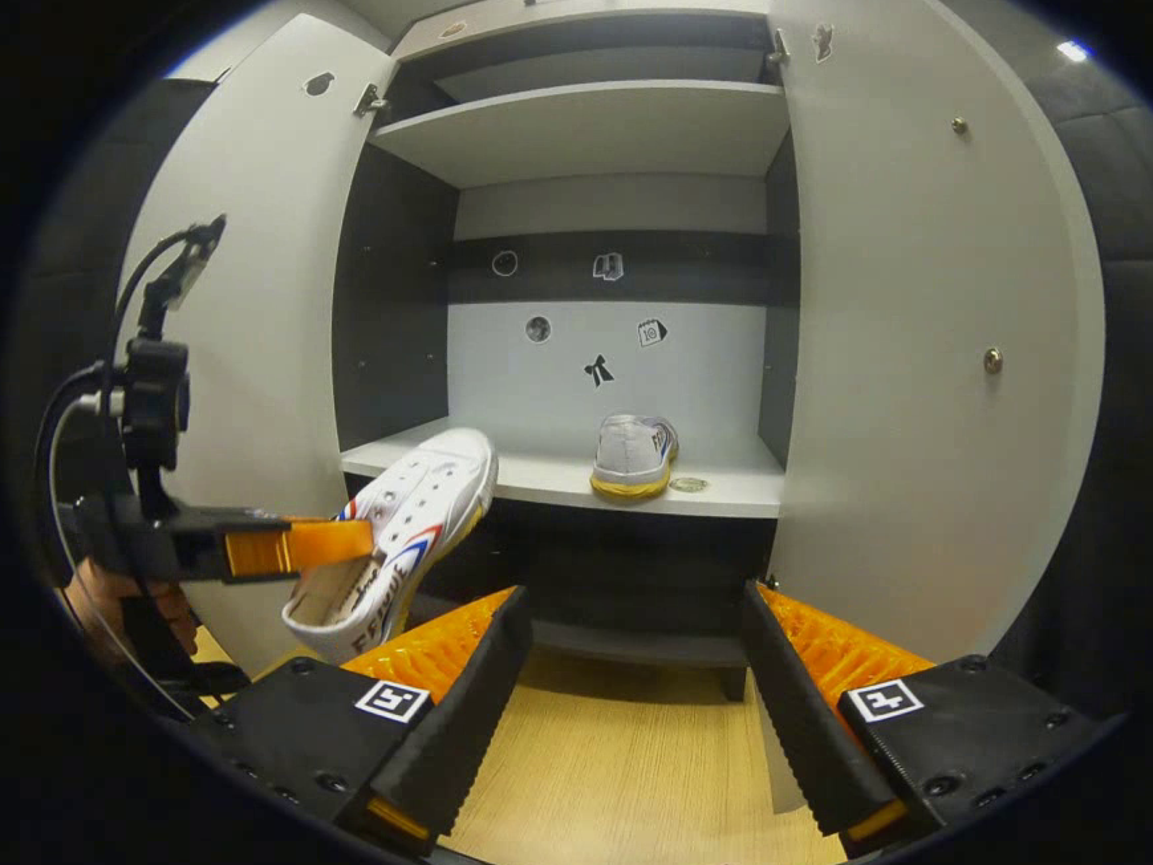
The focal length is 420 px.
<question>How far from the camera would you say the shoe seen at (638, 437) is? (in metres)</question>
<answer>Approximately 0.349m.</answer>
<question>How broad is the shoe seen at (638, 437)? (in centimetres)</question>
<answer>Approximately 6.5cm.</answer>
